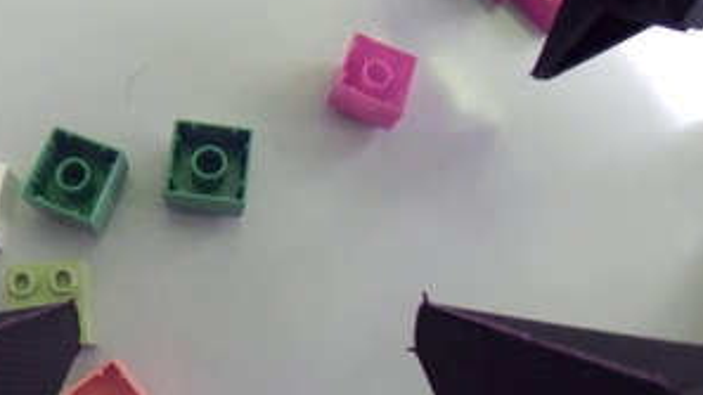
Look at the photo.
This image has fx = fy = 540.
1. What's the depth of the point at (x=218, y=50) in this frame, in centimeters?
24 centimeters
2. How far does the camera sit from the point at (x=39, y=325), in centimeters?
9 centimeters
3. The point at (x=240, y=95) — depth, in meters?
0.23 meters
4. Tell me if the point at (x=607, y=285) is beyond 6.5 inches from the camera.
Yes
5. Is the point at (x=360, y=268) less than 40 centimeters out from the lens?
Yes
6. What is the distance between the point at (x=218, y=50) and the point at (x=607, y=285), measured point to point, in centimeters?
23 centimeters
